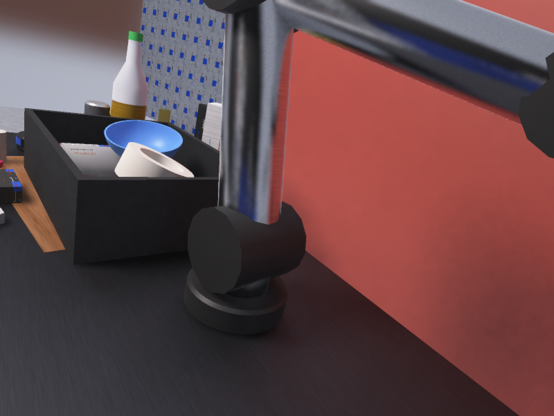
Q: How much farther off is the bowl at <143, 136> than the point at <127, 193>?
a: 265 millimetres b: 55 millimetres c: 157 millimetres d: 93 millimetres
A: a
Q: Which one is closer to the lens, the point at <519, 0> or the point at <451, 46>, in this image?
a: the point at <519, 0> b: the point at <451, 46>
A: b
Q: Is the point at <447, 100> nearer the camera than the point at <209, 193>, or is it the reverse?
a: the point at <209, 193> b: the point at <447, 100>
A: a
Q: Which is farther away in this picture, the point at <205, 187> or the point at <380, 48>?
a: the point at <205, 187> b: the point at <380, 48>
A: a
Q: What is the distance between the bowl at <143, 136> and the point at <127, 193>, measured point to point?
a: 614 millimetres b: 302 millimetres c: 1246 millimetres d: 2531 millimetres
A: b
